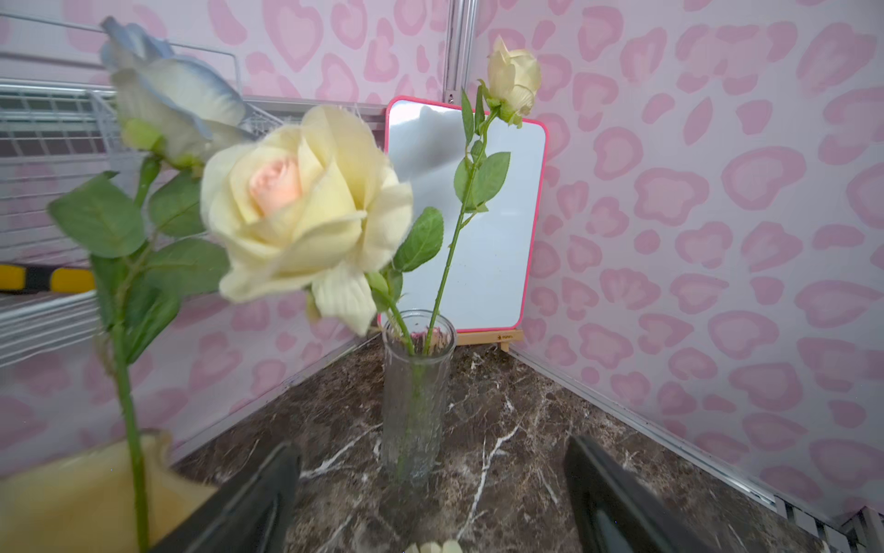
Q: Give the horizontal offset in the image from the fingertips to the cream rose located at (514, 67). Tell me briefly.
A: Roughly 8.5 centimetres right for the cream rose located at (514, 67).
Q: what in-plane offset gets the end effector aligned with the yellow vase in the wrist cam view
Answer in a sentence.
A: I'd say 19.1 centimetres left and 8.5 centimetres down.
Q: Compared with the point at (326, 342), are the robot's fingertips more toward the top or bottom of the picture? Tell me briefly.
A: The robot's fingertips are closer to the bottom edge than the point at (326, 342).
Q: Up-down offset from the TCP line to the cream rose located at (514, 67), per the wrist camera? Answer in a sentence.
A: Move 12.3 centimetres up.
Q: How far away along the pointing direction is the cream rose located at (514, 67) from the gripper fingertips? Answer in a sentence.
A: It's 31.2 centimetres.
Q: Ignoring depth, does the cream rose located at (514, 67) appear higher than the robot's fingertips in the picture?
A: Yes.
